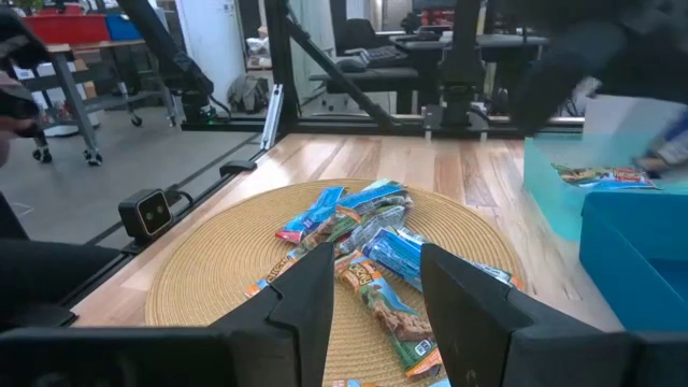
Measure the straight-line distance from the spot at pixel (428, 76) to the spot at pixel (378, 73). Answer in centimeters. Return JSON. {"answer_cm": 16.7}
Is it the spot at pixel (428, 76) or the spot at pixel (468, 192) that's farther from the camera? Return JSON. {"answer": "spot at pixel (428, 76)"}
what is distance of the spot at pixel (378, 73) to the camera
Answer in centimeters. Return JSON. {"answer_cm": 117.6}
